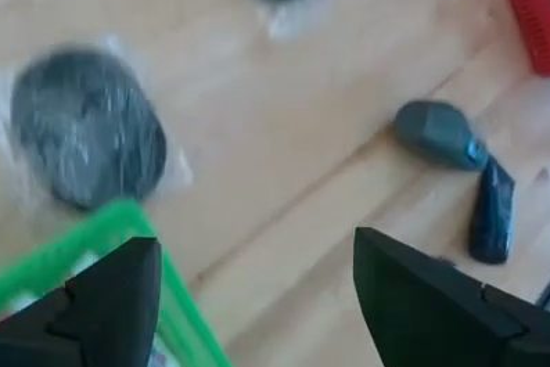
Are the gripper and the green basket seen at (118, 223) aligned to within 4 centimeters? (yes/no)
no

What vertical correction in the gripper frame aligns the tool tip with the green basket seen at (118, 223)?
down by 4.2 centimeters

